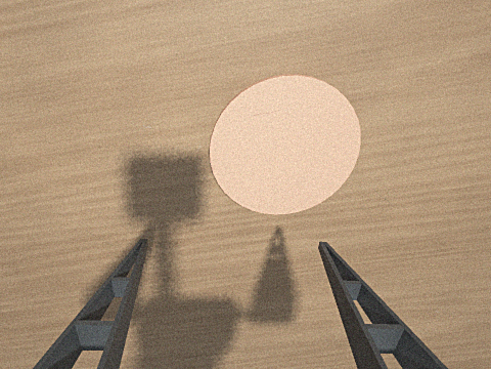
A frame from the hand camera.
Which way is the coaster at (284, 144) from the gripper, left or right?
right

Which way is the spot at (406, 289) from the gripper, left or right?
right

Which way is the spot at (490, 296) from the gripper, left or right?
right

Which way is the spot at (162, 366) from the gripper, left or right?
left

how far up or down should you move the gripper, in its own frame, to line up on the coaster at (284, 144)? Measure in m.
0.026 meters up

What is the depth gap between the gripper fingertips and the coaster at (284, 144), along the approach direction only? Measure in m.
0.067 meters

How far is it, along the gripper's heading, from the fingertips to the spot at (406, 289)? Measure in m.
0.072 meters

